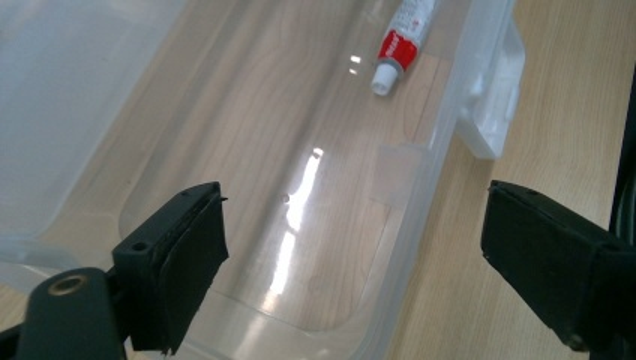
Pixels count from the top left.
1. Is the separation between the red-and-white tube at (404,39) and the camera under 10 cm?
no
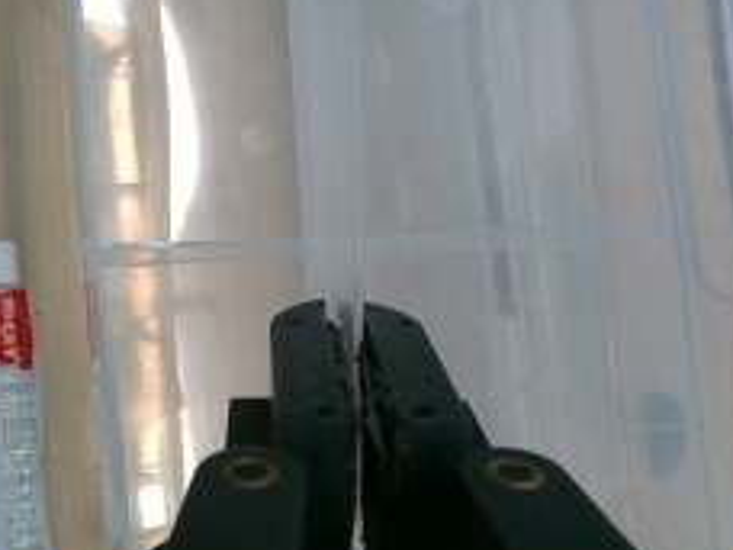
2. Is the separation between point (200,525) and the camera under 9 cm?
yes
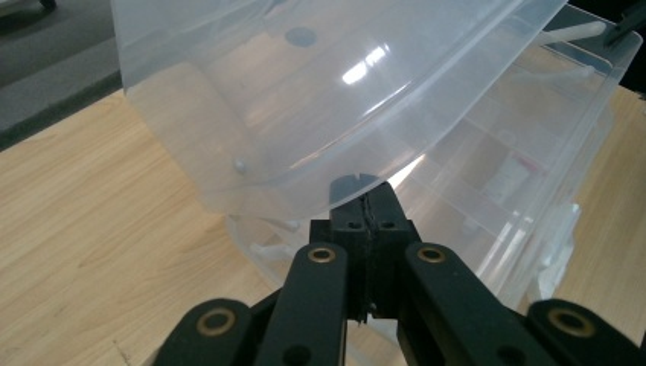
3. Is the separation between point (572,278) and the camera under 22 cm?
no
